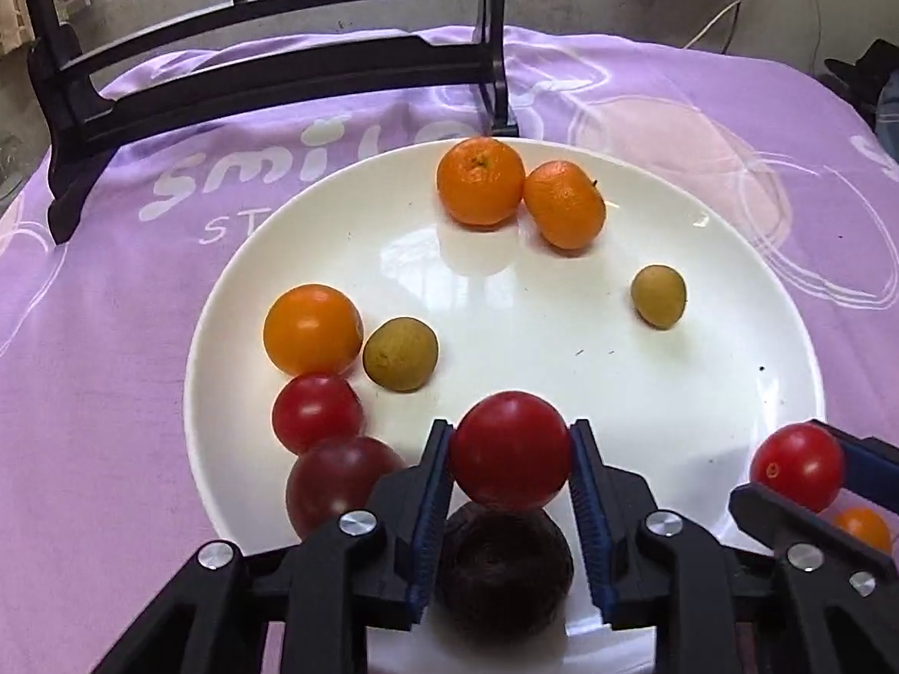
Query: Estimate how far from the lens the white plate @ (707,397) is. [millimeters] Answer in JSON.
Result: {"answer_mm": 189}
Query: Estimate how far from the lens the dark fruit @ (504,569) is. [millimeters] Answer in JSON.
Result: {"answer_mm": 121}
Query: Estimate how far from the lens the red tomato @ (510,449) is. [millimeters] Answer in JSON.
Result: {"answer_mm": 106}
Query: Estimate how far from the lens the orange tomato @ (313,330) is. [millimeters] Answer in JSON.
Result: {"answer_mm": 159}
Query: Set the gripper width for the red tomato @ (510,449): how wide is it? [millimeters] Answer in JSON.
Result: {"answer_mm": 28}
